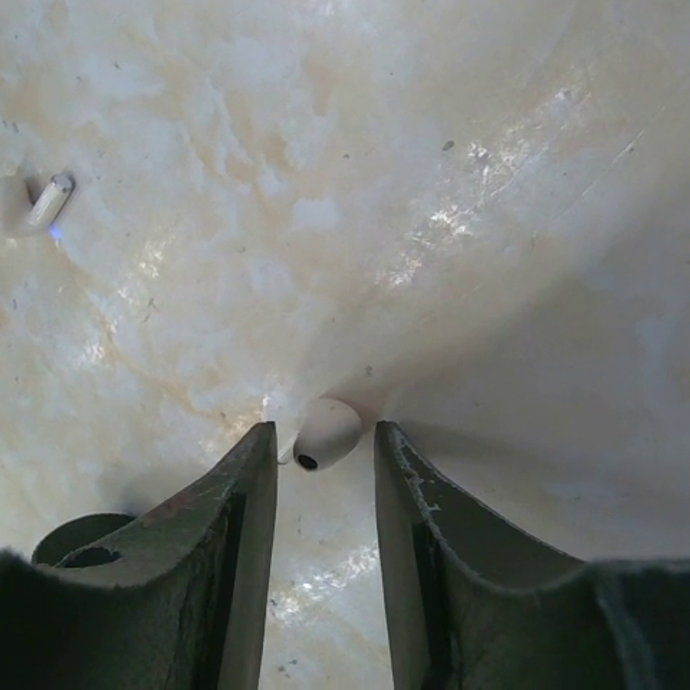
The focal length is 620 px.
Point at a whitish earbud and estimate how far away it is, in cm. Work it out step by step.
Location: (331, 431)
Edge pixels: (317, 469), (340, 402)
Span in pixels = √((340 - 317)² + (469 - 402)²) = 71 px
Physical span ≈ 1.7 cm
Depth = focal length · physical span / span in pixels = 620 · 1.7 / 71 = 14.8 cm
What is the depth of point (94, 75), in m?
0.163
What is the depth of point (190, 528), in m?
0.083
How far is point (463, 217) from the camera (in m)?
0.125
